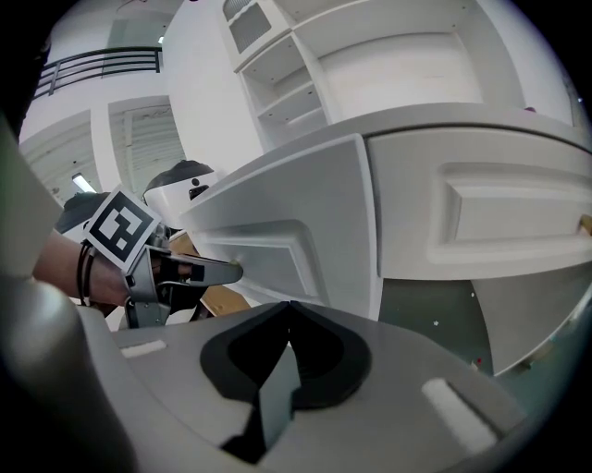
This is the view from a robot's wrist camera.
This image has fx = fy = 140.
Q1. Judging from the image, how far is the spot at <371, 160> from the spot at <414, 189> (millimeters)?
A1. 41

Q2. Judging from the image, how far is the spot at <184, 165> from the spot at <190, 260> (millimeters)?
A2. 932

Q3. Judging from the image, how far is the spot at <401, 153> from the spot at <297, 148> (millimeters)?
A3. 84

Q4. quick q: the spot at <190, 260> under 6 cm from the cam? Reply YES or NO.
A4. NO.

